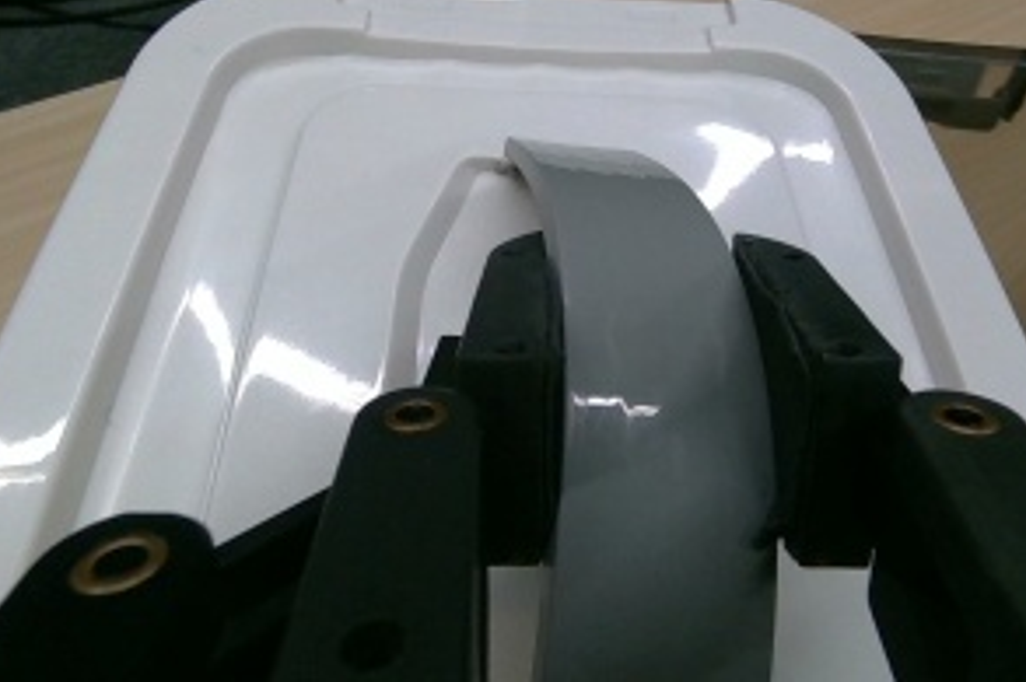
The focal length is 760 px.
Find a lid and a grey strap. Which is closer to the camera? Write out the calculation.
Lid: pixel (264, 211), depth ≈ 15.8 cm
Grey strap: pixel (632, 246), depth ≈ 9.4 cm
Comparison: 9.4 < 15.8
Closer to the camera: grey strap
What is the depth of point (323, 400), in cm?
12.8
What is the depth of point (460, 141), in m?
0.17
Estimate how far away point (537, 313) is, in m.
0.09
